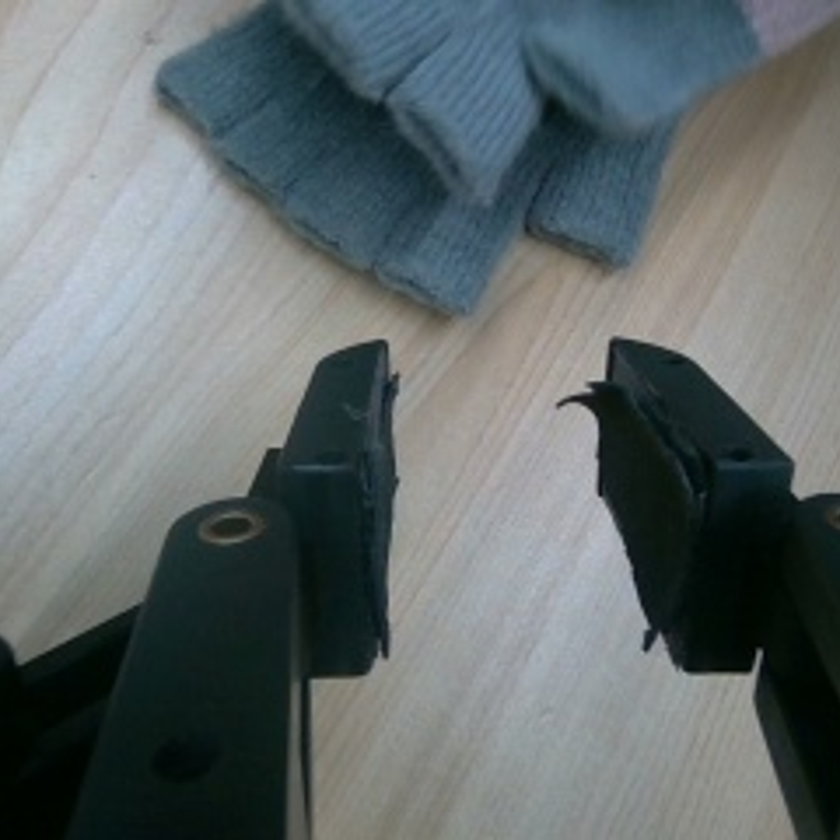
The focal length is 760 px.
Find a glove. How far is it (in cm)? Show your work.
Pixel: (309, 145)
Edge pixels: (162, 99), (635, 242)
Apparent span = √((635 − 162)² + (242 − 99)²) = 494 px
Physical span ≈ 11.9 cm
Distance = focal length × physical span / apparent span = 760 × 11.9 / 494 = 18.3 cm
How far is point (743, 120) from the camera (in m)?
0.218
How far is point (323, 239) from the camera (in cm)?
17.1
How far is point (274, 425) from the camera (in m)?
0.163
